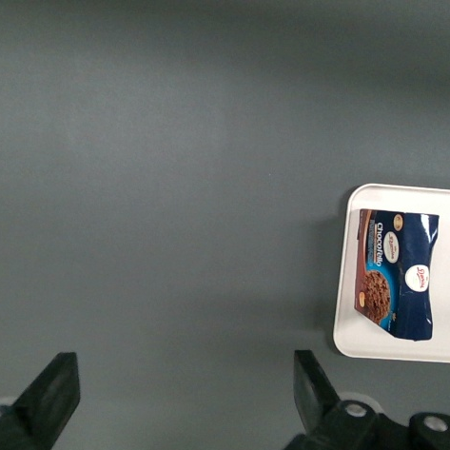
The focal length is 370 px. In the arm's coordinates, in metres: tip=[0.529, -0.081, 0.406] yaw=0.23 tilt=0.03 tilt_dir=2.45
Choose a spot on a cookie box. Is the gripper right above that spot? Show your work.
Cookie box: at (398, 276)
Going straight down, the gripper lands at: (205, 233)
Gap right in the picture ≈ 0.221 m
Gap up in the picture ≈ -0.034 m
Picture right, in the arm's axes = (cos(yaw), sin(yaw)) = (cos(0.23), sin(0.23)) = (0.974, 0.228)
Picture up, in the arm's axes = (-sin(yaw), cos(yaw)) = (-0.228, 0.974)
Move = gap right * picture right + gap up * picture up = 0.221 * (0.974, 0.228) + (-0.034) * (-0.228, 0.974) = (0.223, 0.017) m
New position = tip + move = (0.529, -0.081) + (0.223, 0.017) = (0.752, -0.064) m
Distance to move = sqrt(0.223^2 + 0.017^2) = 0.224 m
Lined up (within 0.02 m)? 0.224 >= 0.02, so no
